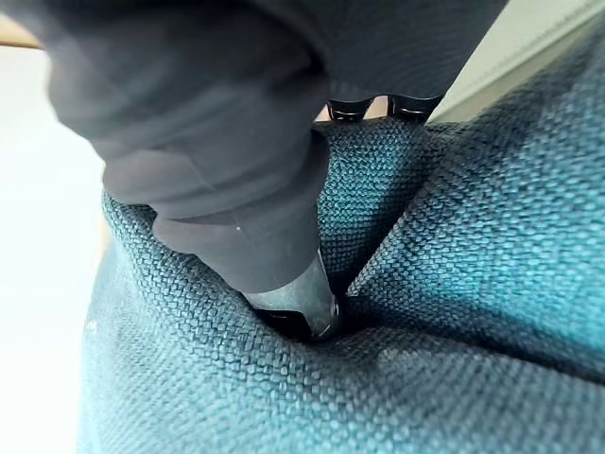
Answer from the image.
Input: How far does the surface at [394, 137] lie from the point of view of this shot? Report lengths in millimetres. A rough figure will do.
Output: 87 millimeters
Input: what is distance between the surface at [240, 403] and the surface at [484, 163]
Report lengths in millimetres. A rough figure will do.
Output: 80 millimeters
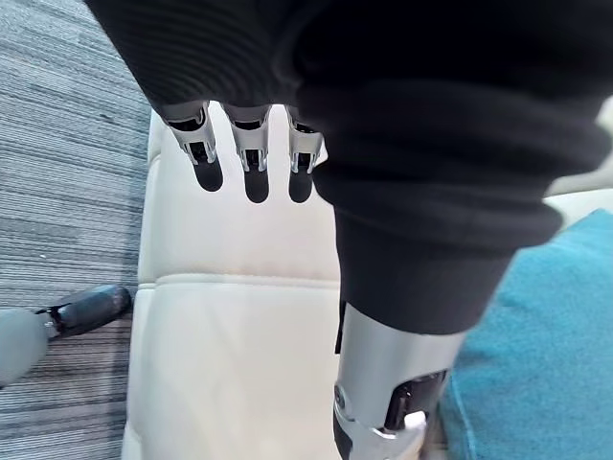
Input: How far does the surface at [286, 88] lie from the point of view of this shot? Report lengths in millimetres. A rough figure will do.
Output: 69 millimeters
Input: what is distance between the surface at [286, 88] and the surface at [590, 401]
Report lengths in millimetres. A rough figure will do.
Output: 383 millimeters
